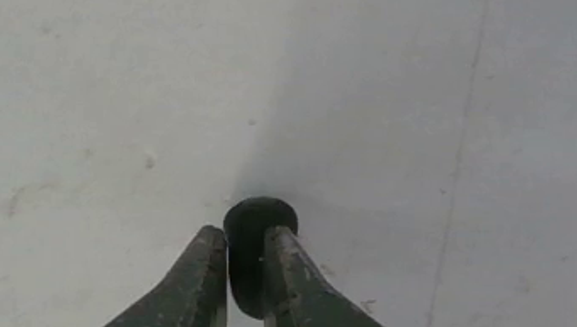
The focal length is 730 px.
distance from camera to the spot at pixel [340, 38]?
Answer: 0.165 meters.
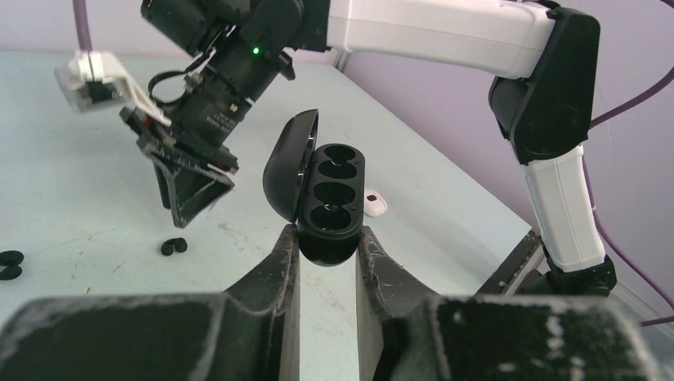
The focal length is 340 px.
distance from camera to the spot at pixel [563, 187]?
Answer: 0.358 meters.
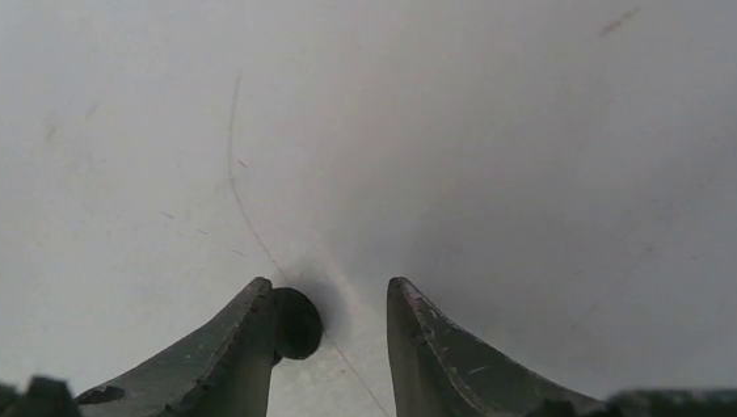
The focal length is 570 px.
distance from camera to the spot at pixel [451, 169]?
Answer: 0.145 meters.
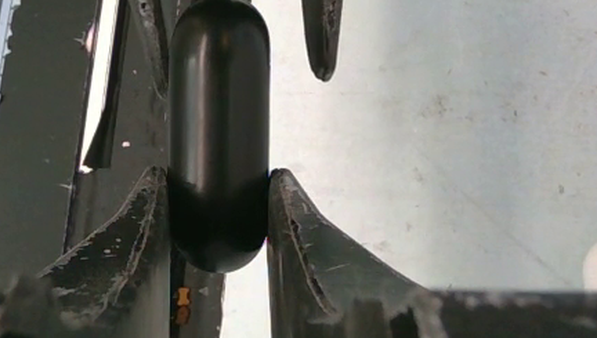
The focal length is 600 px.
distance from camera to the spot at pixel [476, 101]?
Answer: 0.326 meters.
